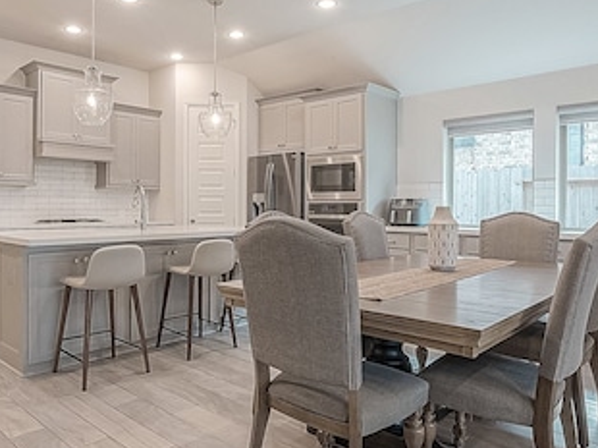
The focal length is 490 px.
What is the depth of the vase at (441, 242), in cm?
253.3
